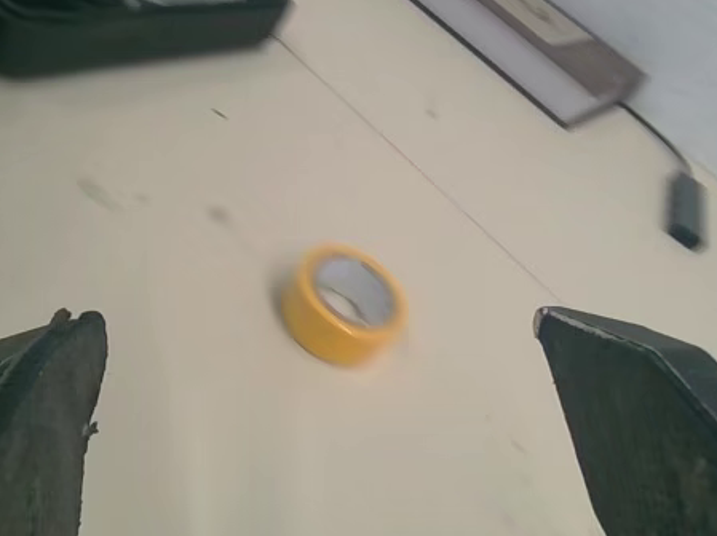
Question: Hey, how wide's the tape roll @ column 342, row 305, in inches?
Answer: 1.7 inches

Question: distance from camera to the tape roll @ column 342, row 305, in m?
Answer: 0.242 meters

